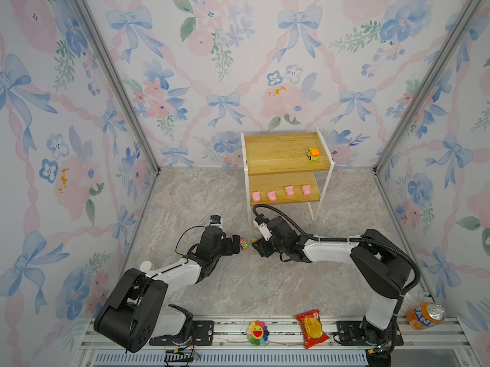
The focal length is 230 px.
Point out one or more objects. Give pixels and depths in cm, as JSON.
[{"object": "green orange toy truck", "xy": [313, 153], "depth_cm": 76.7}]
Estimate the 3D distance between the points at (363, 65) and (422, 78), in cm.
24.2
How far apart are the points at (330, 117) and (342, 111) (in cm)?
5.4
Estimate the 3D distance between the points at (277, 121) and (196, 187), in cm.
50.0
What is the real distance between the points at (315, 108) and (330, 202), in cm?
43.2
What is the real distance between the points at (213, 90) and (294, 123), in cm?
38.1
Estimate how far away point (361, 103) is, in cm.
97.5
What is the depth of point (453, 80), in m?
0.80
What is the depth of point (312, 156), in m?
0.77
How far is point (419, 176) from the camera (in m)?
0.96
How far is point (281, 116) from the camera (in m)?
1.03
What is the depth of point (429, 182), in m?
0.90
